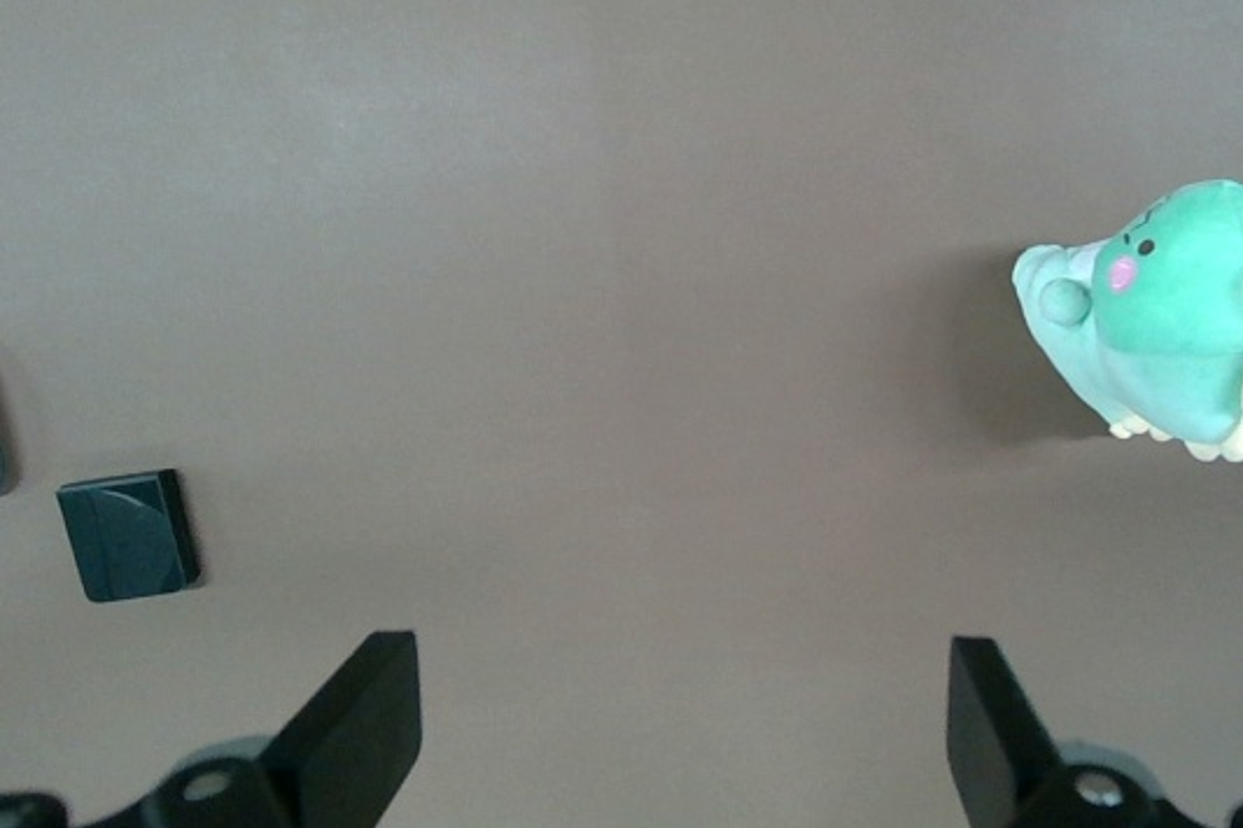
Confirm or deny: the small black phone is wider than 6 inches. nope
Depth to the green plush dinosaur, please. (Unit: inches) ~16.0 inches
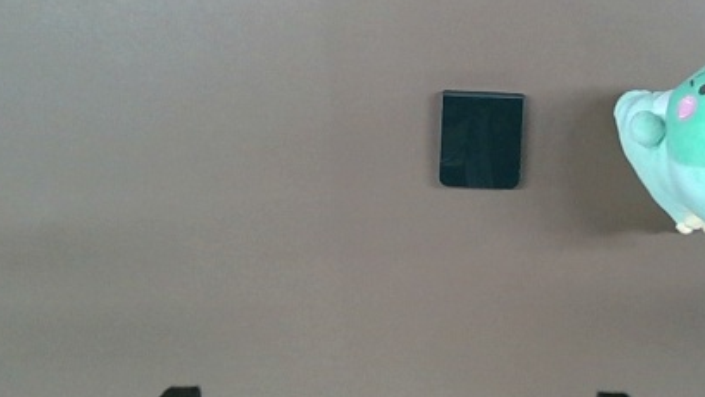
Confirm or deny: the phone is wider than 4 inches. nope
Depth to the phone, please. (Unit: inches) ~23.3 inches
